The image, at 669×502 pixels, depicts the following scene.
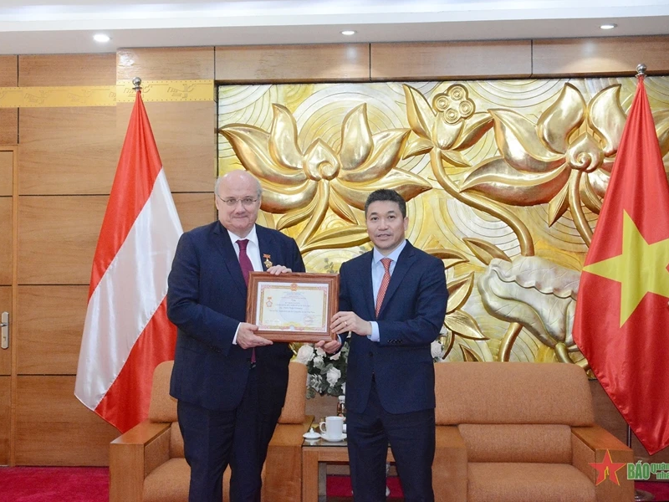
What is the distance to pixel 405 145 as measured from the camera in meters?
4.70

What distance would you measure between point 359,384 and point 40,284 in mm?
3040

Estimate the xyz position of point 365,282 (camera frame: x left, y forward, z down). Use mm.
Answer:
(-124, 2871, 127)

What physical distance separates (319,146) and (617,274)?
6.69 feet

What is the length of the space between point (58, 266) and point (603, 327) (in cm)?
359

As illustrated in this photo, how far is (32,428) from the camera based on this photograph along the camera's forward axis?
4902 mm

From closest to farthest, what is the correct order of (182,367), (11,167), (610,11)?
(182,367)
(610,11)
(11,167)

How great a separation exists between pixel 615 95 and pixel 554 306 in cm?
142

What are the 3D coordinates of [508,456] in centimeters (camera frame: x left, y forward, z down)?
(-93, 376, 109)

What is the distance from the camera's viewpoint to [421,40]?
466 cm

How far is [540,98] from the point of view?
467 cm

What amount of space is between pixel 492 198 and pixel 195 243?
8.24ft

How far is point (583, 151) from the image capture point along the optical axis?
4.56m

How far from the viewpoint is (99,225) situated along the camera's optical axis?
4.92 metres

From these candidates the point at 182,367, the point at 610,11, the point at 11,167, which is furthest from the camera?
the point at 11,167

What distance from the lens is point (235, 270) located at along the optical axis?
2.70 meters

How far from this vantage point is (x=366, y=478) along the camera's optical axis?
2.82 m

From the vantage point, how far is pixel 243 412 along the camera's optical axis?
268 cm

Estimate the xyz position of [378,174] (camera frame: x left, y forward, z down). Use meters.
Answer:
(-0.29, 4.68, -0.51)

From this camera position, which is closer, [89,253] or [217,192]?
[217,192]

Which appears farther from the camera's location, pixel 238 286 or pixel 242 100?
pixel 242 100

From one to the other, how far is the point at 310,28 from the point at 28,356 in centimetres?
293
